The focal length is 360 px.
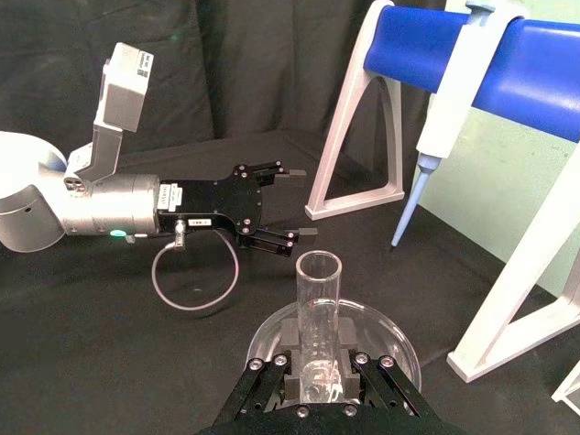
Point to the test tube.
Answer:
(318, 299)

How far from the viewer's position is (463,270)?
44.2 centimetres

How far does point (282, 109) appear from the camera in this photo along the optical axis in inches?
31.10

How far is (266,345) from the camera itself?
0.19 m

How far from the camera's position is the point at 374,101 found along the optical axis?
0.82m

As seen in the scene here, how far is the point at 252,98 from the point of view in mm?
755

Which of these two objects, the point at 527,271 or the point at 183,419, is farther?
the point at 183,419

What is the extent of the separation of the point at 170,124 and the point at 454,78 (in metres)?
0.56

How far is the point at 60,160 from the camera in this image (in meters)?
0.34

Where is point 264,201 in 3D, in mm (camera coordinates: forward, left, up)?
(559, 39, 24)

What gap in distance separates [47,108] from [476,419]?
2.447ft

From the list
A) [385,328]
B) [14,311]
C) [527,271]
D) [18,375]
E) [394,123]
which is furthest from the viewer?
[394,123]

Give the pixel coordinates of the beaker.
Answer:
[319,318]

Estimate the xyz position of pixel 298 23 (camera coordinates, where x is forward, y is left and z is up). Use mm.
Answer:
(694, -16, 376)

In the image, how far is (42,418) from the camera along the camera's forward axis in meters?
0.28

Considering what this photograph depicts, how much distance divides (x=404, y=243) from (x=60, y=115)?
61.4 centimetres

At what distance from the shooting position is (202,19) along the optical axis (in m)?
0.64

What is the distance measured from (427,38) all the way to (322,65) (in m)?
0.44

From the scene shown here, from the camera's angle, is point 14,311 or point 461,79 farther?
point 14,311
